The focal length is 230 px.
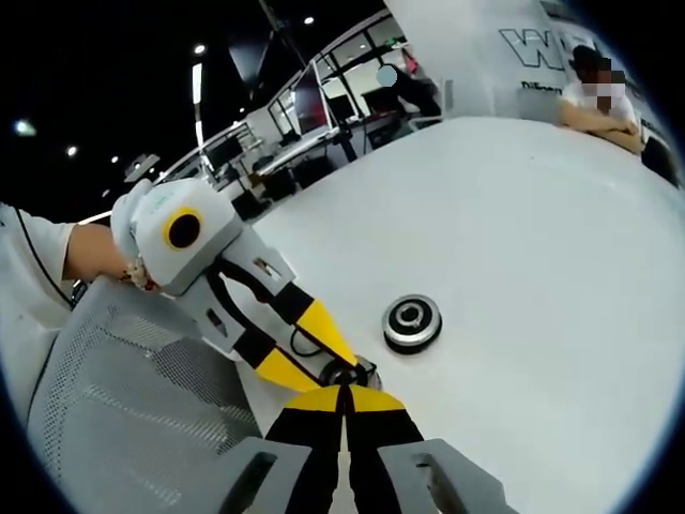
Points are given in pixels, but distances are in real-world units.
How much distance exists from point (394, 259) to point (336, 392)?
0.165 metres

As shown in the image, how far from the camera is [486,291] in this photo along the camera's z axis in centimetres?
16.0

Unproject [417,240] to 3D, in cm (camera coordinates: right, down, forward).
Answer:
(8.1, -3.6, 24.2)

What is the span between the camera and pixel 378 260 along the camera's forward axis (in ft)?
0.792

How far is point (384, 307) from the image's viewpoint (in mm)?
192

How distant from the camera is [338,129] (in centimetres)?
58.9

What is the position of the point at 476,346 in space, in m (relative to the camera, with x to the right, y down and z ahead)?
(0.091, 0.051, 0.133)

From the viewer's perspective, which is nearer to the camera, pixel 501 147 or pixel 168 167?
pixel 501 147

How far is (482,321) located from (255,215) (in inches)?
143.72

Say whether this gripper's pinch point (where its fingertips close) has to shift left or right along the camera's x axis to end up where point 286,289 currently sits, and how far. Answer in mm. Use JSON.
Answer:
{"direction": "left", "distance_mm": 43}

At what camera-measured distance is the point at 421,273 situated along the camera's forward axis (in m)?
0.204

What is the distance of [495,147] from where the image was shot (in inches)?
14.98

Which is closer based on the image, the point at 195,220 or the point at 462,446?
the point at 462,446

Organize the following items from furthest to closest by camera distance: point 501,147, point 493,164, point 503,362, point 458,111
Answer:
point 458,111, point 501,147, point 493,164, point 503,362

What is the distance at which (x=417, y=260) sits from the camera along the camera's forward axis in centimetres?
21.8

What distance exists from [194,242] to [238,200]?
359.4 centimetres

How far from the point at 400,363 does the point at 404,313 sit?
36 mm

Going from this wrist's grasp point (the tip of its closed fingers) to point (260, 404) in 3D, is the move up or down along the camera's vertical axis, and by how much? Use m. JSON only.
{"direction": "down", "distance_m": 0.050}

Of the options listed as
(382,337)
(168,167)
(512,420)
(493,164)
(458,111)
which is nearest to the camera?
(512,420)

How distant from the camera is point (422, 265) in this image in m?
0.212

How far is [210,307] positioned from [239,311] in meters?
0.022

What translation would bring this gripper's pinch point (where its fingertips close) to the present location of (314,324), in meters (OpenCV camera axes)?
(-0.023, -0.029, 0.013)

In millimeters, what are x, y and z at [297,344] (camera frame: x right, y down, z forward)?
(-44, 66, 198)

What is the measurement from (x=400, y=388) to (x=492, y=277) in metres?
0.120

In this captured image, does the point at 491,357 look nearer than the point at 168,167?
Yes

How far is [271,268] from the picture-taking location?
0.155m

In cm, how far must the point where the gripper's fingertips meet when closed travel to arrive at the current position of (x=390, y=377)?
3.4
